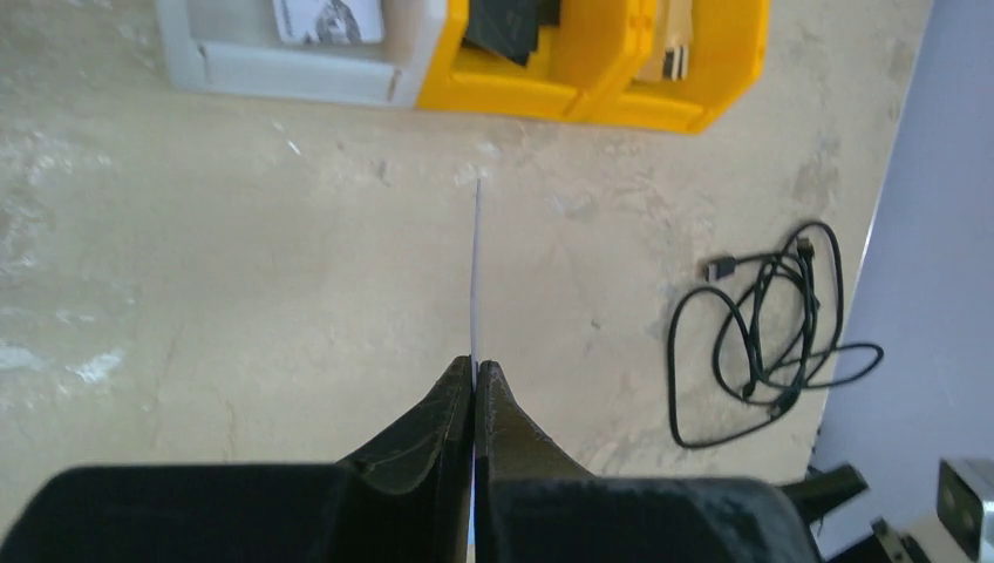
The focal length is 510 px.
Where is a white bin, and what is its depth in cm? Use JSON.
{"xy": [229, 58], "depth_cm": 23.4}
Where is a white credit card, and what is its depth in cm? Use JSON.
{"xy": [333, 26], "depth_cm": 26.7}
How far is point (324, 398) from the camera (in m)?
0.34
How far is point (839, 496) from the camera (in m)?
0.32
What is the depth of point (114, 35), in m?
0.24
